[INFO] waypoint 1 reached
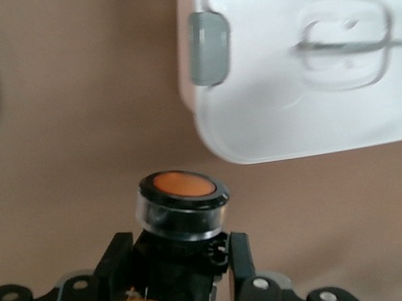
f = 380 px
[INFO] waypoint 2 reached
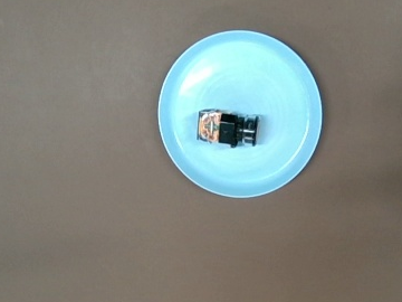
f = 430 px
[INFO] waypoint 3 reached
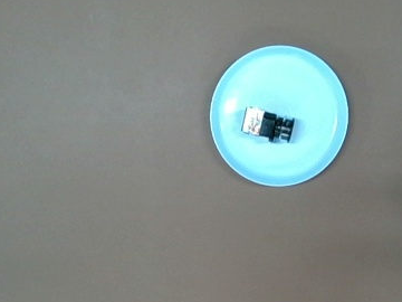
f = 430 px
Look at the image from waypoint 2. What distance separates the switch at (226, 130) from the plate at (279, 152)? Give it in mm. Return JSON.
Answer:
{"result_mm": 72}
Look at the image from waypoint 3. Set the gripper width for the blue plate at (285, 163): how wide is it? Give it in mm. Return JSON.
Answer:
{"result_mm": 187}
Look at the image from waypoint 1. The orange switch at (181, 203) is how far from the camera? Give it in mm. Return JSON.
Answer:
{"result_mm": 136}
